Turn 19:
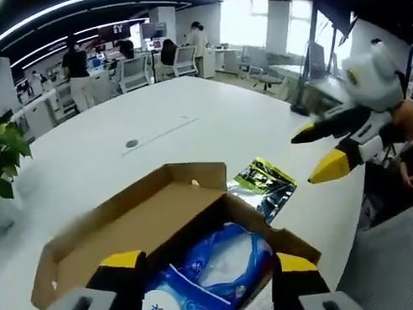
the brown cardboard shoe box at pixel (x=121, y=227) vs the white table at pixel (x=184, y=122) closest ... the brown cardboard shoe box
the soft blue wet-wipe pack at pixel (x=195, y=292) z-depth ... 15.9cm
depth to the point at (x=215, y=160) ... 42.8cm
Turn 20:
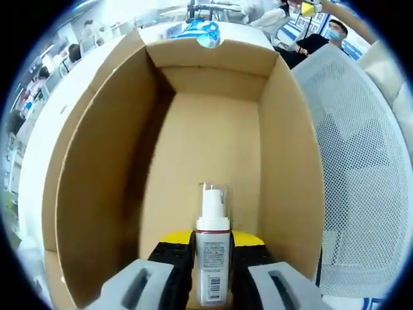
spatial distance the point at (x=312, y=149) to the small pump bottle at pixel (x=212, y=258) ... 10.4cm
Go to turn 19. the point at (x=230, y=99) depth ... 76.8cm
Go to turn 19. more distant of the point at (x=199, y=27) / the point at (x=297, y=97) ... the point at (x=199, y=27)
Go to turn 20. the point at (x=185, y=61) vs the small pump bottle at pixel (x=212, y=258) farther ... the point at (x=185, y=61)
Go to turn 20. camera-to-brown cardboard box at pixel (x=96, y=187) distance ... 8.0cm
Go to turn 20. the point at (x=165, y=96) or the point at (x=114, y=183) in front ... the point at (x=114, y=183)
